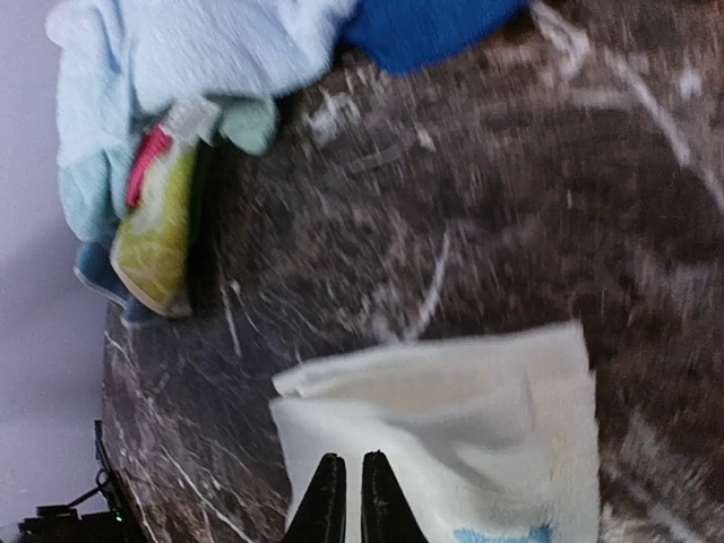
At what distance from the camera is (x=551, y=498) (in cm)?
9.3

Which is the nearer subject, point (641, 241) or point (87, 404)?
point (641, 241)

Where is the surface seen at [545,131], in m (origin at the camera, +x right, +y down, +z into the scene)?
(0.064, -0.046, 0.111)

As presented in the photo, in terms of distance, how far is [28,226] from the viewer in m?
0.409

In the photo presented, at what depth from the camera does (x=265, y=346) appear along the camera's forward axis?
20.1 cm

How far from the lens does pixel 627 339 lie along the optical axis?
0.090 m

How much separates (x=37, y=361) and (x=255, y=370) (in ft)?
1.609

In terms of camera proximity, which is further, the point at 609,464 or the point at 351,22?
the point at 351,22

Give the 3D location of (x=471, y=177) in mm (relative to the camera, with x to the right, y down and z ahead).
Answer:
(42, -34, 130)

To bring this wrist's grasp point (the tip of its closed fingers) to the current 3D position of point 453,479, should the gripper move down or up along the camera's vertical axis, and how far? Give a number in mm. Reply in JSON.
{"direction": "down", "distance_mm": 18}

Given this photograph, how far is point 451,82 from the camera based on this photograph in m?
0.138

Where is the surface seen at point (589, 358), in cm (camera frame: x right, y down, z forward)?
(7.0, 2.5, 9.7)

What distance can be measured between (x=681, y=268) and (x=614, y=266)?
2.1 centimetres

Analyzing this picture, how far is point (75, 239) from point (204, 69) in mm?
460

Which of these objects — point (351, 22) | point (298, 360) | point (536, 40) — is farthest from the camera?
point (298, 360)

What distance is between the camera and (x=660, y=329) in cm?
8.3

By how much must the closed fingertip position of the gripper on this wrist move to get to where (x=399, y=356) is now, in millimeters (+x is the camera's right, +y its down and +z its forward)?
(18, -20, 49)

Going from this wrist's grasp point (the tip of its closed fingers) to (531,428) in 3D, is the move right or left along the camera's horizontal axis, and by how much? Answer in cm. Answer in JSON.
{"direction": "right", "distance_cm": 5.5}

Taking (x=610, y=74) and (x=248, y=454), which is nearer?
(x=610, y=74)

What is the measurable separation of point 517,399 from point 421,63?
129 mm

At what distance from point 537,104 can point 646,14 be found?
0.056 metres

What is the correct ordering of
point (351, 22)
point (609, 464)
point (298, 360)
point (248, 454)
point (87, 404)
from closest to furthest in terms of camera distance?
point (609, 464) < point (351, 22) < point (298, 360) < point (248, 454) < point (87, 404)

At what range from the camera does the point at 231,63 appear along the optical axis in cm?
14.9

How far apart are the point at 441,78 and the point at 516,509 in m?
0.159

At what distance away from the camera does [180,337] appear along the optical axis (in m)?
0.280

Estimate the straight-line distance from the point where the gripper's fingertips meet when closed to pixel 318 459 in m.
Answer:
0.081

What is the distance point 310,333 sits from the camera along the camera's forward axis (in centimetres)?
17.8
